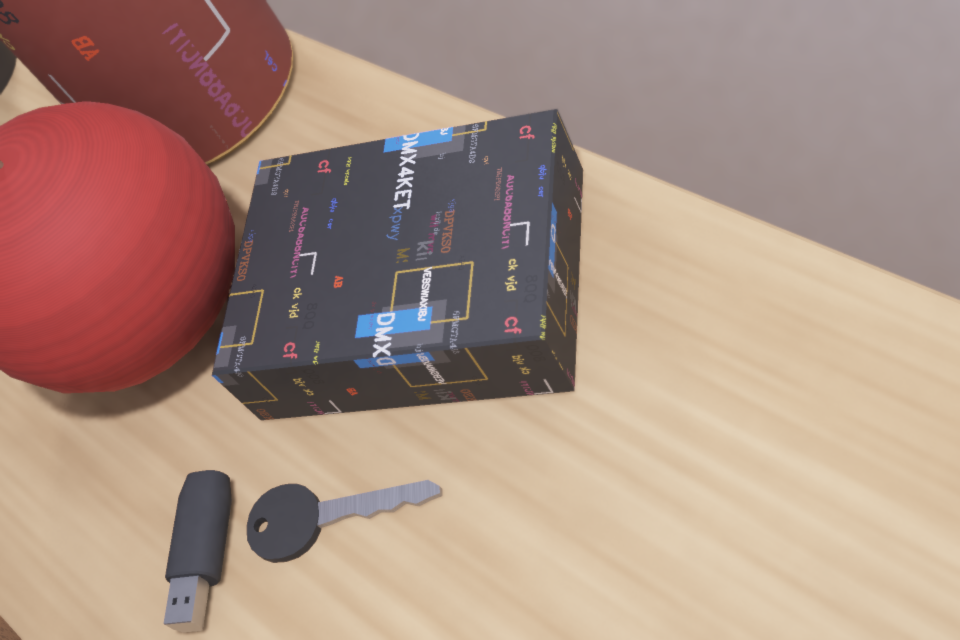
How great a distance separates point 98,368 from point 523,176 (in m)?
0.122

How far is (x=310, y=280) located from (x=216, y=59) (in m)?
0.094

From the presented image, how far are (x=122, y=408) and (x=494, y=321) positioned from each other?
5.06 inches

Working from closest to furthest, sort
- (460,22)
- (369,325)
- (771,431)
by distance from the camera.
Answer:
(771,431)
(369,325)
(460,22)

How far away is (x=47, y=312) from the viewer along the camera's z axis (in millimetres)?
289

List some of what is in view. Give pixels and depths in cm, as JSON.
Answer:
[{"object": "box", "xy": [408, 272], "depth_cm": 29.4}]

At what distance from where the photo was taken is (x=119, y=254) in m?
0.290

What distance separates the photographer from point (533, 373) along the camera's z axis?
285mm

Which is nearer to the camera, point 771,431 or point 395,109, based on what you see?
point 771,431

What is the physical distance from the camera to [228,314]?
307 mm

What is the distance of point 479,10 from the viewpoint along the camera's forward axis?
640 millimetres

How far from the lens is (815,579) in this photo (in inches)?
9.77

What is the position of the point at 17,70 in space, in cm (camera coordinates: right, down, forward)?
(-18.0, -9.7, 45.1)

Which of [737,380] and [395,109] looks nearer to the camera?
[737,380]

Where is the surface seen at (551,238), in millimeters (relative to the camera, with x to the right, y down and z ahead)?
(18, -20, 286)

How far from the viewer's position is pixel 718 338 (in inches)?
11.26

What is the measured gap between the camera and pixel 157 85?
1.147 ft

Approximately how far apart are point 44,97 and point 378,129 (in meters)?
0.151
